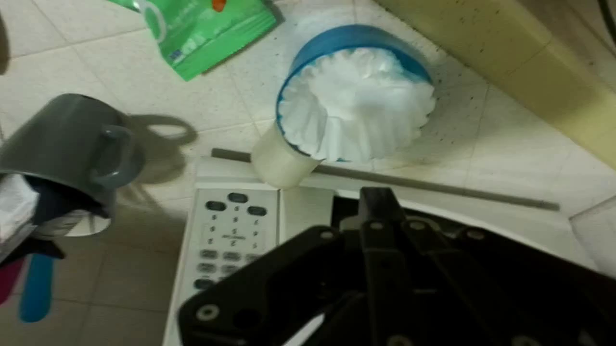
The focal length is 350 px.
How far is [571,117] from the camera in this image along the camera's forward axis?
0.337 meters

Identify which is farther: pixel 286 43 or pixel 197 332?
pixel 286 43

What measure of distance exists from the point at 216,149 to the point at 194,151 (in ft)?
0.080

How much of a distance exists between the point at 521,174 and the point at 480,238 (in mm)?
360

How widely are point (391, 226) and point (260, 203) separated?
220 mm

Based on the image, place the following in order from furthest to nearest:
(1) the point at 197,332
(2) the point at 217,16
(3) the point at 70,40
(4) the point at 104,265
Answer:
(4) the point at 104,265, (3) the point at 70,40, (2) the point at 217,16, (1) the point at 197,332

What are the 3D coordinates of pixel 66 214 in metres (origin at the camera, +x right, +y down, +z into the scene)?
(-0.180, 0.030, 0.259)

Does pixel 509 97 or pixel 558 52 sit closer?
pixel 558 52

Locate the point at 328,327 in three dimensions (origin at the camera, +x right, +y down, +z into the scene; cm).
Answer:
(0.4, 3.7, 8.4)

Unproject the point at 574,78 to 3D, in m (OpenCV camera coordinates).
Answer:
(0.221, -0.081, 0.297)

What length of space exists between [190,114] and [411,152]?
0.229 metres

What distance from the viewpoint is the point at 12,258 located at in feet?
0.810

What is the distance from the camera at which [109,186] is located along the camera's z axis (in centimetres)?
27.6

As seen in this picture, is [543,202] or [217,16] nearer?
[217,16]

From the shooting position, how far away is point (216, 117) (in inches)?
13.07

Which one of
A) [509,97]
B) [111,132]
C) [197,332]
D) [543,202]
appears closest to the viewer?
[197,332]

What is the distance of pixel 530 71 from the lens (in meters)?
0.292

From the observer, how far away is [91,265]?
0.533 metres

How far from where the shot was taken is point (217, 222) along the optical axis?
31.3cm

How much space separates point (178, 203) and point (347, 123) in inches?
11.13

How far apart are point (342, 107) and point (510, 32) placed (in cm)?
13.5

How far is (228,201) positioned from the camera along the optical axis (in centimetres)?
32.9

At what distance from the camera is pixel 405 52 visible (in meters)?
0.243
